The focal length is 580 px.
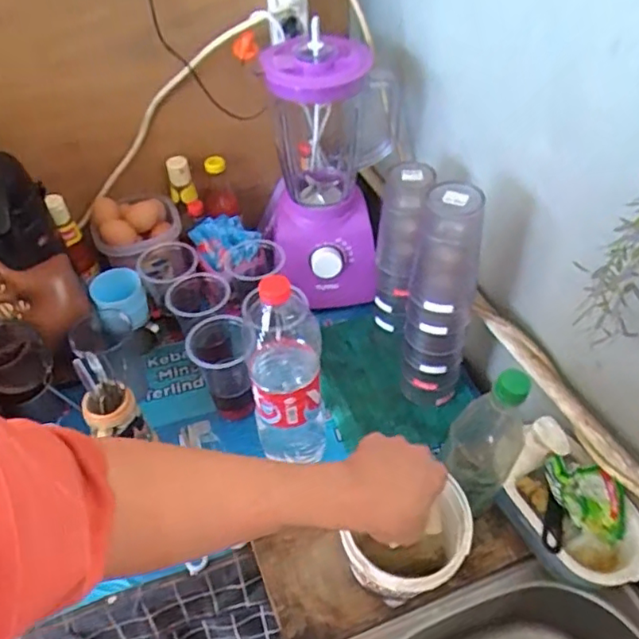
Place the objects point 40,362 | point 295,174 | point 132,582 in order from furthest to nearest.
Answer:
point 295,174 → point 40,362 → point 132,582

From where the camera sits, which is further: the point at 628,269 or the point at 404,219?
the point at 404,219

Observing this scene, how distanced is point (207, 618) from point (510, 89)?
74.1 centimetres

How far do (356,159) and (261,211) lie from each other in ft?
0.878

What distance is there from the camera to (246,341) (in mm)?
698

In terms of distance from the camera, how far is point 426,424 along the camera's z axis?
0.846m

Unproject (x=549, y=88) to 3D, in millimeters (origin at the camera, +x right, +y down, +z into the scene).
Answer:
(239, -240, 600)

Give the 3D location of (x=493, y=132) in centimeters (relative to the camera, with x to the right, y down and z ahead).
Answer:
(21.4, -22.9, 70.7)

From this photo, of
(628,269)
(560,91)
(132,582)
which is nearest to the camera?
(628,269)

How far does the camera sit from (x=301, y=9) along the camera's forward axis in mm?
775

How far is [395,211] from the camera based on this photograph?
753 mm

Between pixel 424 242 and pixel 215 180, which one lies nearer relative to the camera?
pixel 424 242

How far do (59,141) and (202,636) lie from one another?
73.9 centimetres

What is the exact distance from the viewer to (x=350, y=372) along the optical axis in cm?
89.4

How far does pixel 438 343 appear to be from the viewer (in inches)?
29.35

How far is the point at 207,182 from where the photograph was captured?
3.178 feet

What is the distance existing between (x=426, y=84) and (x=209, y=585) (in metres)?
0.729

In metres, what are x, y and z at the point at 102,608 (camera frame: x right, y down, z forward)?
(-0.252, 0.337, 0.672)

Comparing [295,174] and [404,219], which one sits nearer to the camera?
[404,219]

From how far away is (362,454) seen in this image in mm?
509

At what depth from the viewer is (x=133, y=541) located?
414mm

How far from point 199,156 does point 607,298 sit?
663mm

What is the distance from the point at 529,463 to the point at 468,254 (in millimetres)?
257
